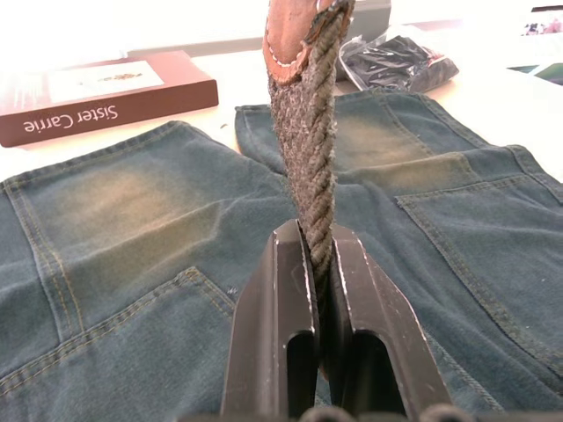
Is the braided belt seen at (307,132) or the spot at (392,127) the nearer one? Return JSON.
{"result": "braided belt seen at (307,132)"}
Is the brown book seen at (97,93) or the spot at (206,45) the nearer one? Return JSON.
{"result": "brown book seen at (97,93)"}
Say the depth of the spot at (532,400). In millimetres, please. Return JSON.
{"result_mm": 170}
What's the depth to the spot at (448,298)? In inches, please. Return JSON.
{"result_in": 8.8}
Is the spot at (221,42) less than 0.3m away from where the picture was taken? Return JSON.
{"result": false}
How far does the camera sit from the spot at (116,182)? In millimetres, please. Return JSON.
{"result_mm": 322}
